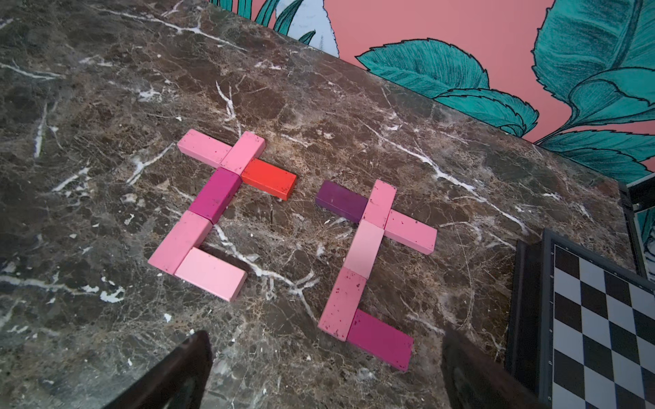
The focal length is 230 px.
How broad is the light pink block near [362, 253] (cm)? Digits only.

3.0

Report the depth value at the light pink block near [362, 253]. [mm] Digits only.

256

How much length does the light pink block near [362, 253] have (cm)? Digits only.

5.7

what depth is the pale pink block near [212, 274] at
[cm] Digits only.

22.7

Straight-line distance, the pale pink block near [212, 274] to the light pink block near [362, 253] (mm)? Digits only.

156

